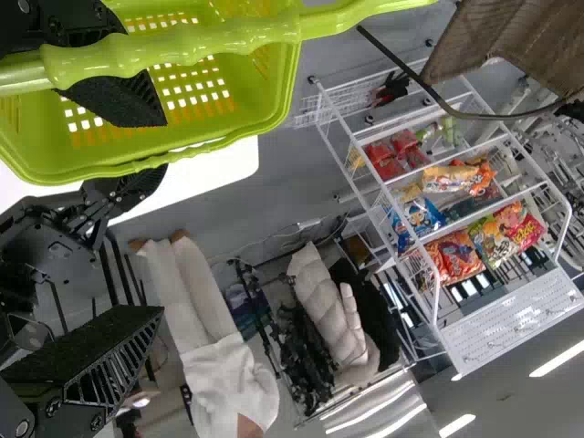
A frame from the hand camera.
* **camera-to-point <297, 119> distance:** 2.0 m
* **further back: point <346, 175> or point <417, 96>:** Point <417, 96>
* **point <83, 261> to point <504, 247> straight line:** 1.7 m
